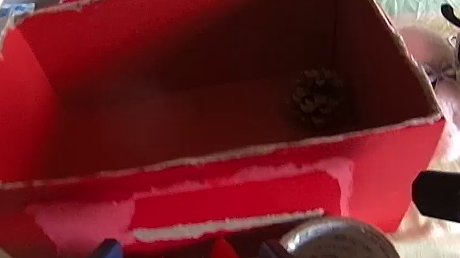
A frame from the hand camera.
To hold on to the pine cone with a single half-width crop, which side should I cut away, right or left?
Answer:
Left
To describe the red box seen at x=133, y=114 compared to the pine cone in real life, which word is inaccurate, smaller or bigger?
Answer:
Smaller
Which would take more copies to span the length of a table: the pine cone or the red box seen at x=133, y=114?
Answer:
The pine cone
